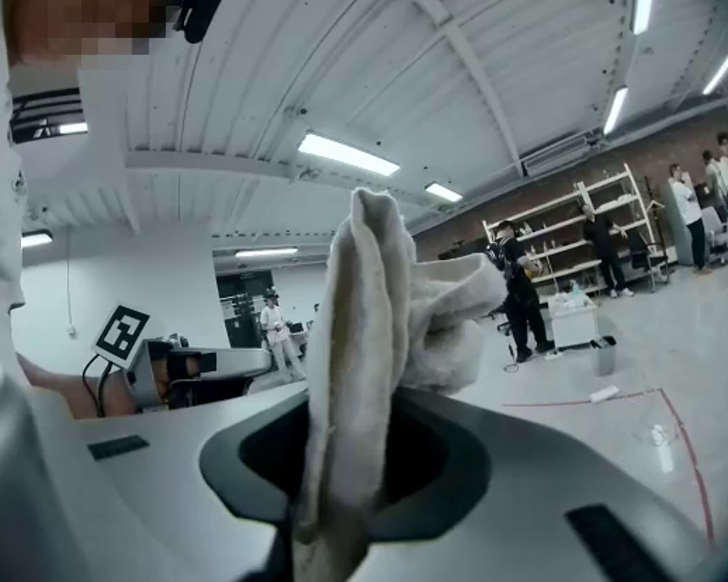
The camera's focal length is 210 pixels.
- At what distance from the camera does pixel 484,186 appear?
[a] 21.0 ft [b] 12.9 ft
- [b]
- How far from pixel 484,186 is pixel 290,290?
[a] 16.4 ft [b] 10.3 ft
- [a]
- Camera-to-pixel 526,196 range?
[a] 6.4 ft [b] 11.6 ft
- [b]
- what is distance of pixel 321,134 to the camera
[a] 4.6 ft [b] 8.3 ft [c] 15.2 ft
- [a]
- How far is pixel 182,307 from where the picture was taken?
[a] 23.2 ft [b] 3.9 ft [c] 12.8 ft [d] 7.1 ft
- [d]
